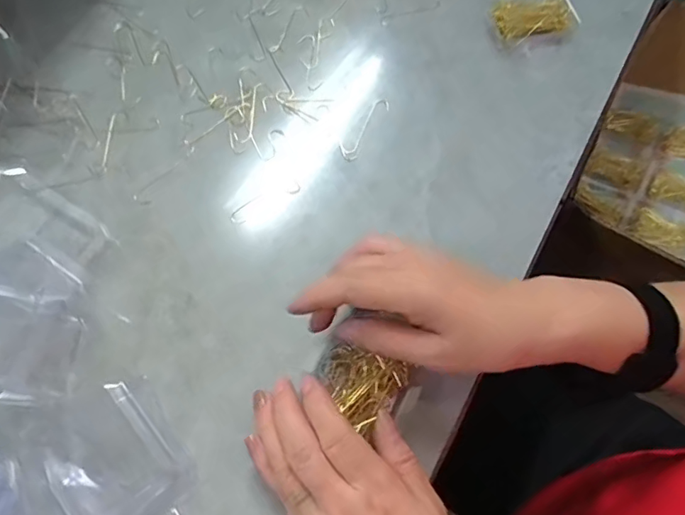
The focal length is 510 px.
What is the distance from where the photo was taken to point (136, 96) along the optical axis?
17.54 inches

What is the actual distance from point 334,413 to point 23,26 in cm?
46.6

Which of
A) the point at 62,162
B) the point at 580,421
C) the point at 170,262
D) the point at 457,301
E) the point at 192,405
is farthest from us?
the point at 580,421

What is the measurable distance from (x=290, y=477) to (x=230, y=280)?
0.146 m

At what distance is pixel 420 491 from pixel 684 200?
1.842 ft

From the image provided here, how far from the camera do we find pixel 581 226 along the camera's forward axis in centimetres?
47.6

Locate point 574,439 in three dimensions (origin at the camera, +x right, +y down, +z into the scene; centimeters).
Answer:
(22.0, 17.1, 48.6)

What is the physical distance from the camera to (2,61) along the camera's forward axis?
0.466 metres

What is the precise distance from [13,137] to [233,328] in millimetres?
252

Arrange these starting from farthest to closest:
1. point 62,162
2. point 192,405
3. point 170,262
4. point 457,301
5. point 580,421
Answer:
point 580,421 → point 62,162 → point 170,262 → point 192,405 → point 457,301

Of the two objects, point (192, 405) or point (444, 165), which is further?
point (444, 165)

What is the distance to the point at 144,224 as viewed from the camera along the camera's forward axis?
0.394 m

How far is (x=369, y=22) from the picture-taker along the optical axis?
1.565ft

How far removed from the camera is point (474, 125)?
423mm

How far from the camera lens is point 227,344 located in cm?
35.7

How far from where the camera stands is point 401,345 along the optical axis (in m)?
0.289

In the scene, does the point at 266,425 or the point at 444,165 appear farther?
the point at 444,165

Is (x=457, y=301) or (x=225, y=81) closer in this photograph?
(x=457, y=301)

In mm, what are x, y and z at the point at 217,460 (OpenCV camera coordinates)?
(-77, 125, 329)

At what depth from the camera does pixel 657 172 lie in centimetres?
66.1

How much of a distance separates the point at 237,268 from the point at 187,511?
15.6cm

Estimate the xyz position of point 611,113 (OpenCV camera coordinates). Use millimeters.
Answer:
(385, -207, 713)

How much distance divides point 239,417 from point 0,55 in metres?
0.395
